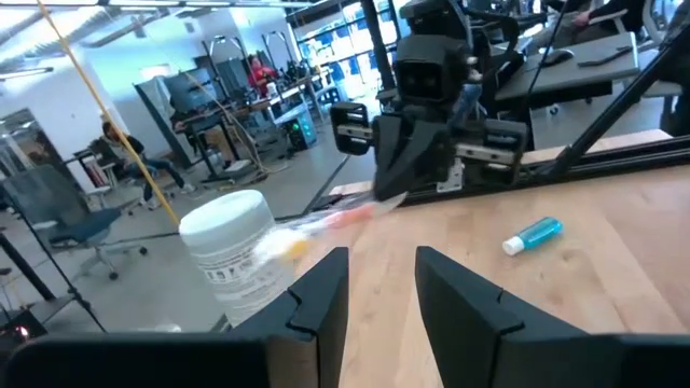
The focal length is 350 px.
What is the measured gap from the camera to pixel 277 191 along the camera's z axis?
148.19 inches

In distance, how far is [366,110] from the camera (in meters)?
0.339

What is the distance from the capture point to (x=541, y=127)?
105.0cm

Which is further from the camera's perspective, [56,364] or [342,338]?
[342,338]

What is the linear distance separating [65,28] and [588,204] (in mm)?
5949

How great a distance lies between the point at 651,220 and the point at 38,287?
11.658ft

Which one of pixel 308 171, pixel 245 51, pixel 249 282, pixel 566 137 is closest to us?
pixel 249 282

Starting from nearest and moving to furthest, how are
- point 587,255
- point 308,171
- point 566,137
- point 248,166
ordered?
point 587,255
point 566,137
point 308,171
point 248,166

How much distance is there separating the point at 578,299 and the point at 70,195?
3.846 meters

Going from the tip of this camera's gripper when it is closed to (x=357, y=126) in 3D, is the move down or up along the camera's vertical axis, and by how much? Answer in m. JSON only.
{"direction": "up", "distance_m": 0.090}

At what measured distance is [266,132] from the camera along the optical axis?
4.840 meters

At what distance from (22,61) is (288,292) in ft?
20.522

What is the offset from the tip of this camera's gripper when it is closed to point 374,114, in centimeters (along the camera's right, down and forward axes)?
(1.6, -9.9, 23.1)

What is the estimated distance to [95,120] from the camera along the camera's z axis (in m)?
4.663

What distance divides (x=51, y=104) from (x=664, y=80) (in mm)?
5984

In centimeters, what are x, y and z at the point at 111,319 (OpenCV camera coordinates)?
(-163.5, 84.6, 239.3)

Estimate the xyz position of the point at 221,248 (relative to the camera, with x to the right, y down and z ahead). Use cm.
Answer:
(-13.7, 5.5, 37.9)

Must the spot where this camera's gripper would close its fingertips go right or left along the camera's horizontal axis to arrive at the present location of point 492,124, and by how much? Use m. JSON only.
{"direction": "right", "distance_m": 0.107}

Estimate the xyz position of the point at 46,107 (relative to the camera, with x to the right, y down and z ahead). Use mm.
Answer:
(-3920, -1175, 4501)

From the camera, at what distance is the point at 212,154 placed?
15.625ft

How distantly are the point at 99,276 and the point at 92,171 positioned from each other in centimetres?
195.3

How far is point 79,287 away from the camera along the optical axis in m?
3.055

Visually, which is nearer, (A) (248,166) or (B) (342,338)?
(B) (342,338)

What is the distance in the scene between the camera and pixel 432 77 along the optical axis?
288 millimetres

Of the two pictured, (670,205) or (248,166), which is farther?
(248,166)

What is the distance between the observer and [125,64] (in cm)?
480.0

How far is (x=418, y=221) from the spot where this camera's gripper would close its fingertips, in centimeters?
57.6
